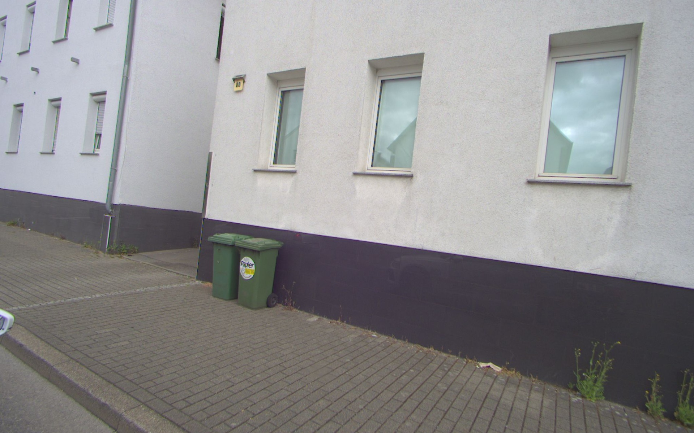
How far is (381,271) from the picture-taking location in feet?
14.7

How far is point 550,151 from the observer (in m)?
3.95

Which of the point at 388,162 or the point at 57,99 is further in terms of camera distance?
the point at 57,99

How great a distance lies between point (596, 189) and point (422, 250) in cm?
183

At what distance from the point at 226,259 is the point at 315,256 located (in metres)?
1.31

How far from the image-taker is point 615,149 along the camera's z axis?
3619 millimetres

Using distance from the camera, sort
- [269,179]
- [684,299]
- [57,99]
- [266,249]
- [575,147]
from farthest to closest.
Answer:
[57,99] → [269,179] → [266,249] → [575,147] → [684,299]

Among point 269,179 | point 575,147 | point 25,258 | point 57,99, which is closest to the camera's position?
point 575,147

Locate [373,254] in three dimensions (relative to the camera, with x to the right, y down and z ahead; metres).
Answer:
(0.31, 0.35, 4.54)

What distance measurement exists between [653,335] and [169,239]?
9134mm

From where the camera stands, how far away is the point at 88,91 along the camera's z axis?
28.5ft

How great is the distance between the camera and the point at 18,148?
11053mm

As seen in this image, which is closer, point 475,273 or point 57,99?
point 475,273

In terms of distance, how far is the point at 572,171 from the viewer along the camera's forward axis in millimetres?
3802

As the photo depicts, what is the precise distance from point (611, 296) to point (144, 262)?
775 cm

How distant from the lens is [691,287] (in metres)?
3.07

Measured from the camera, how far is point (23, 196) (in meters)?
10.1

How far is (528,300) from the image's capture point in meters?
3.66

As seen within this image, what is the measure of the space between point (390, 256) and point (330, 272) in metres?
0.92

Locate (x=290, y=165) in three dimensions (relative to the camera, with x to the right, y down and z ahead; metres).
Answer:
(-0.93, -0.94, 5.69)

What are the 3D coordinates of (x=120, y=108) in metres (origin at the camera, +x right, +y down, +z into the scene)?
(-4.92, -2.46, 7.70)

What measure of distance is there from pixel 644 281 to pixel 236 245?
15.1 feet
